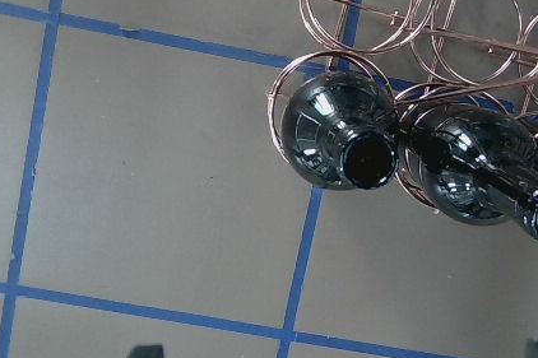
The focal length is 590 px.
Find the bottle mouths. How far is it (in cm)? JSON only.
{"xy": [370, 162], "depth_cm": 25.5}
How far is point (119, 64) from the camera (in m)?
0.49
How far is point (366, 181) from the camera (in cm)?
25.6
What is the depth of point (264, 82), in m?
0.50
